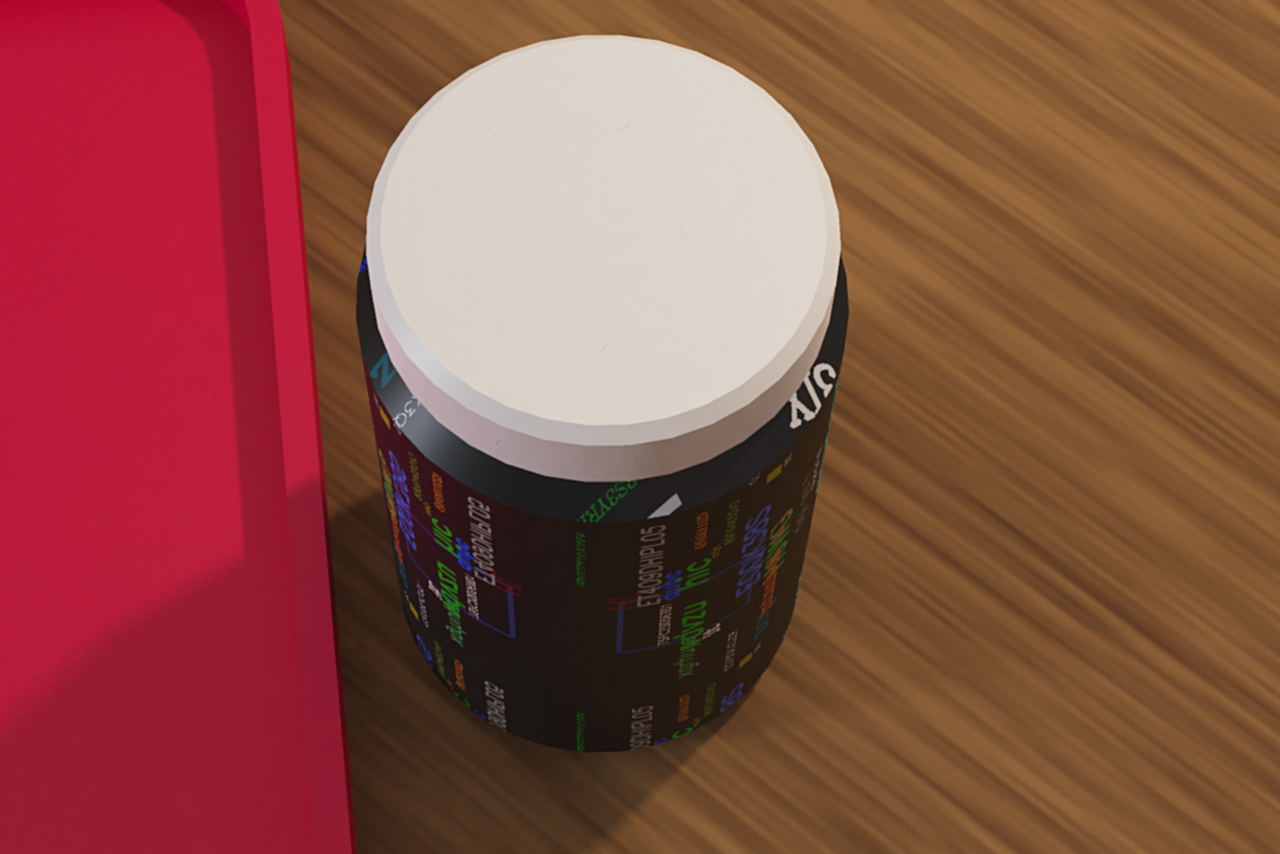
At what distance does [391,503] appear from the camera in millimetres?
401

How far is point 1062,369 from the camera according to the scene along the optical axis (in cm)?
48.1

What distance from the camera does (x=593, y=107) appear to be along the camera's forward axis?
36.2cm

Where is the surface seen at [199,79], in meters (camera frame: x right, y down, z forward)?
(-0.084, -0.066, 0.501)

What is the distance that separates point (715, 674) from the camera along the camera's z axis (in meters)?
0.424

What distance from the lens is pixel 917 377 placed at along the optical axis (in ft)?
1.574

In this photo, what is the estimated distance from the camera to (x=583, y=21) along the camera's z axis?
513 millimetres

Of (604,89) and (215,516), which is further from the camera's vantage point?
(215,516)

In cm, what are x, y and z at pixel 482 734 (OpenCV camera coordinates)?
(-2.7, 5.2, 44.8)

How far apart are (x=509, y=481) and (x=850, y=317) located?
5.64 inches

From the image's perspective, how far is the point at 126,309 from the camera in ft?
1.573

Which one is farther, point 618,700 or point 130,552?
point 130,552

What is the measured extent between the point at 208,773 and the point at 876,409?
0.135m

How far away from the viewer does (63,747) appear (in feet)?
1.452

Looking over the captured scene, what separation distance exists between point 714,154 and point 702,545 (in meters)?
0.055

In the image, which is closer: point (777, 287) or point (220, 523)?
point (777, 287)

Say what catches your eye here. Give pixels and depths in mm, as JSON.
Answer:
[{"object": "jar", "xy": [601, 383], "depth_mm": 343}]
